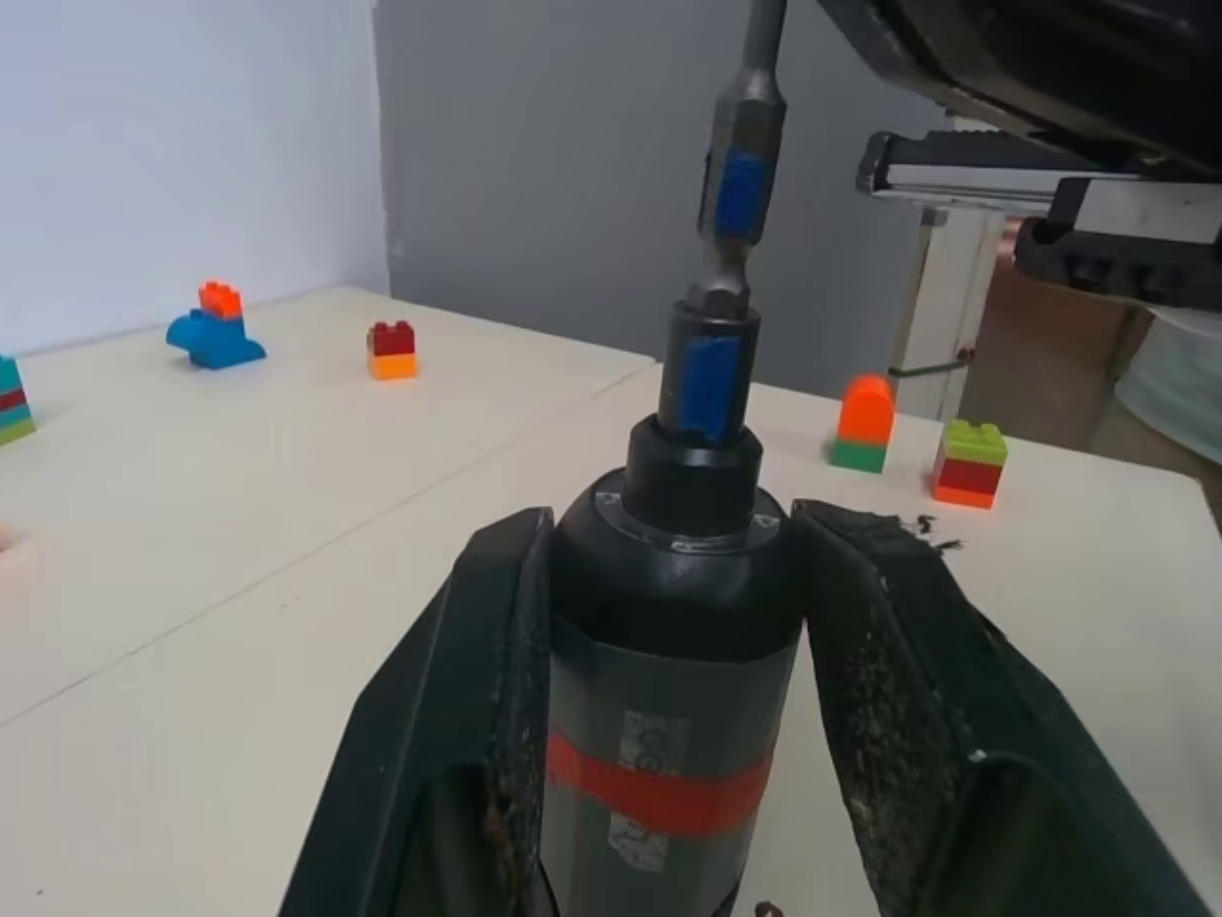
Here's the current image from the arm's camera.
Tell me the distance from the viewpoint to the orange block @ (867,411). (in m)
0.467 metres
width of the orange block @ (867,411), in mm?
32 millimetres
